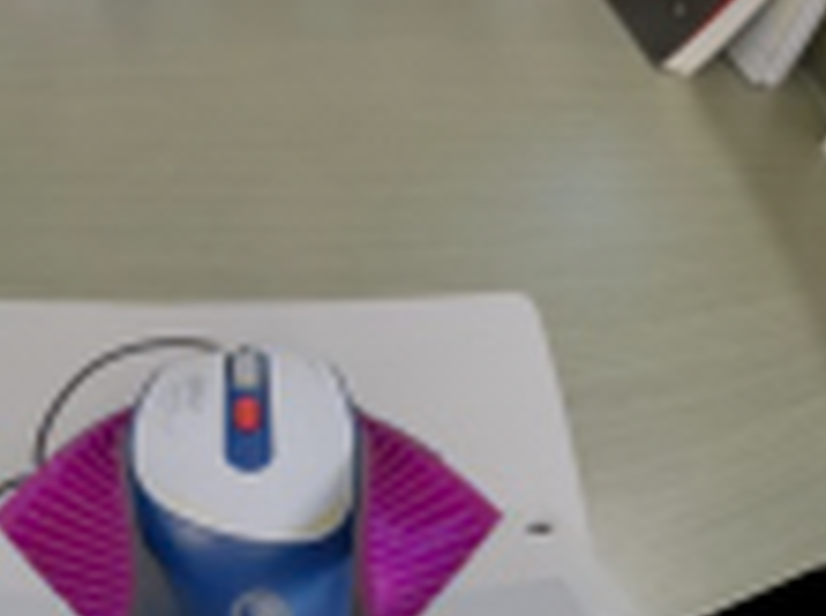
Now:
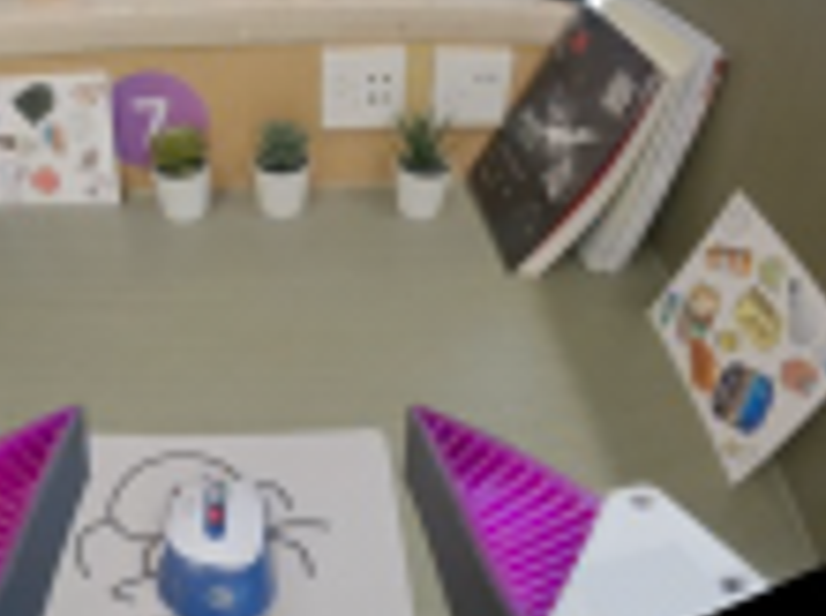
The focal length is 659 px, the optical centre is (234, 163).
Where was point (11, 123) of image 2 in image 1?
out of view
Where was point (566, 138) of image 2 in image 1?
out of view
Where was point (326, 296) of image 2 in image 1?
[406, 75]
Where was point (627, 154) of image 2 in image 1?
out of view
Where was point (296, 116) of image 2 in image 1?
out of view
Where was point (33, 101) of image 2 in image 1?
out of view
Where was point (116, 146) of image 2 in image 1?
out of view
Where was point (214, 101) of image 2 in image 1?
out of view
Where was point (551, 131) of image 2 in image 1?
out of view
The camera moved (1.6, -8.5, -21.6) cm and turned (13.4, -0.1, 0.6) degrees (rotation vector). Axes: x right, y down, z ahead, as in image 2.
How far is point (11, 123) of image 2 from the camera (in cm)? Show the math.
Match in image 1: out of view, so can't triangulate
Depth ≈ 69.3 cm
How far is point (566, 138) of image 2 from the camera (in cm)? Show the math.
Match in image 1: out of view, so can't triangulate
Depth ≈ 57.0 cm
